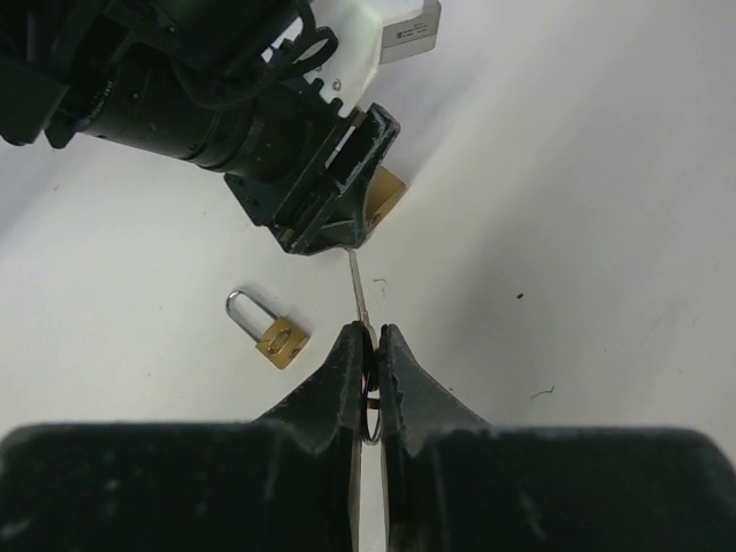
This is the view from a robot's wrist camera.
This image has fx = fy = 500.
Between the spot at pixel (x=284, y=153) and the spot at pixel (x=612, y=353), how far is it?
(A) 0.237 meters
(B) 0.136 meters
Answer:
A
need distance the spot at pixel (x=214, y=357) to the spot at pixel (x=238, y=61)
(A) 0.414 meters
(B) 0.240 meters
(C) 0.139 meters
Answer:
B
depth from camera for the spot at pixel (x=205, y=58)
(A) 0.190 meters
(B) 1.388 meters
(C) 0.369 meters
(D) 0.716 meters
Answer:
A
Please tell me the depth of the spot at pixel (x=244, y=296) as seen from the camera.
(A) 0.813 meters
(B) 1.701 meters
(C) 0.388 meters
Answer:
C
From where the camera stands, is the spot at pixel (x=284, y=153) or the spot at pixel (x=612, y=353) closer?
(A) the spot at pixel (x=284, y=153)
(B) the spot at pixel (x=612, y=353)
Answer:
A
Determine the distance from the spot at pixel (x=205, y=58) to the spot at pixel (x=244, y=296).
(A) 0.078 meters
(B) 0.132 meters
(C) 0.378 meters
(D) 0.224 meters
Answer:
D
